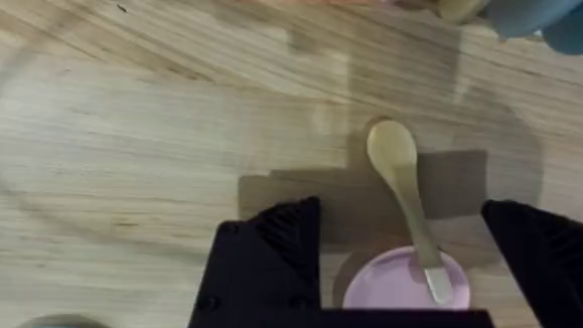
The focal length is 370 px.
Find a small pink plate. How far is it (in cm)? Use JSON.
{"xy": [388, 286], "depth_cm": 22.3}
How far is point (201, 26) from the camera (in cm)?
17.3
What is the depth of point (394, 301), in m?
0.226
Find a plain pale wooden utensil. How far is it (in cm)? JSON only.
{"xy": [390, 141], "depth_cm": 19.9}
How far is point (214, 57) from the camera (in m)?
0.178
